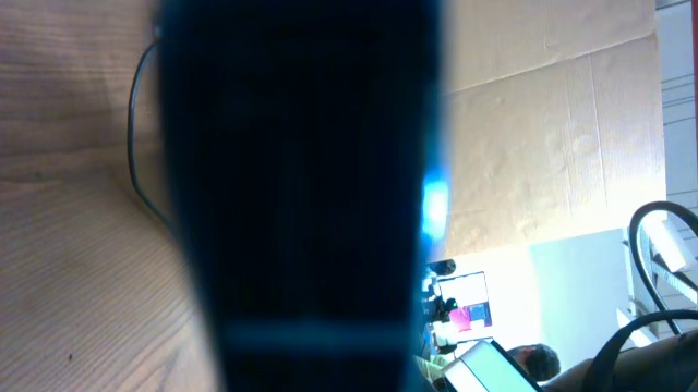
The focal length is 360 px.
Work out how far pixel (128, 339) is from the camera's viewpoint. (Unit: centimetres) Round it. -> roughly 29 centimetres
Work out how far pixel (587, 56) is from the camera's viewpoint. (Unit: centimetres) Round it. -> roughly 74 centimetres
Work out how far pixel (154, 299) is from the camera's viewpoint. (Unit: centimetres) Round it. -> roughly 33 centimetres
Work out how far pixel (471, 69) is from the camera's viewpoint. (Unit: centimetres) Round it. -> roughly 78 centimetres
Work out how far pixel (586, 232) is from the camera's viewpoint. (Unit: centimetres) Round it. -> roughly 86 centimetres
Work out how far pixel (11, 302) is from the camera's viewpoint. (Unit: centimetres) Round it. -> roughly 22 centimetres
